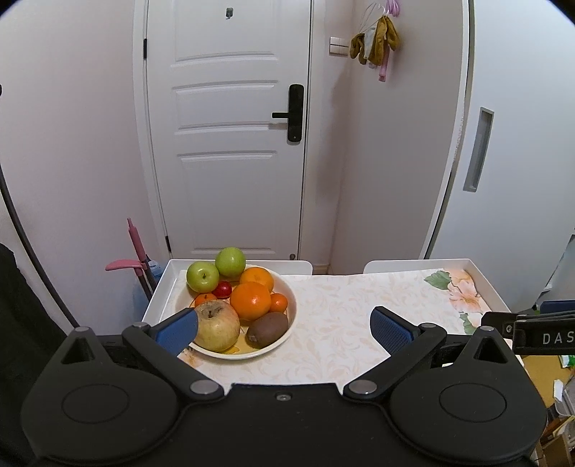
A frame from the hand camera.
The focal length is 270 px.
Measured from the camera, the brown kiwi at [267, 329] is 36 centimeters away.
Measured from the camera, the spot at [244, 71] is 99 centimeters away.
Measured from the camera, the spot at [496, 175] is 48 centimeters away.
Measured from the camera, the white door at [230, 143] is 118 centimeters away.
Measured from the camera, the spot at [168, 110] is 106 centimeters away.
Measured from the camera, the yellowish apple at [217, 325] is 33 centimeters away.
